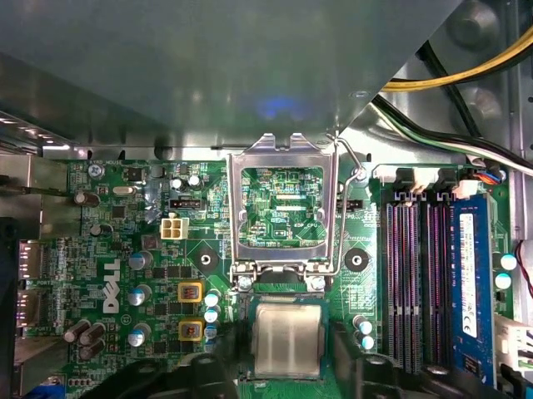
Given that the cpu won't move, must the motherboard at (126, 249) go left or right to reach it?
Right
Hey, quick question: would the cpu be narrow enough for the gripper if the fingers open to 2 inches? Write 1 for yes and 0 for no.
1
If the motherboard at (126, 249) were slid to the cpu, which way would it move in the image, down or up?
Down
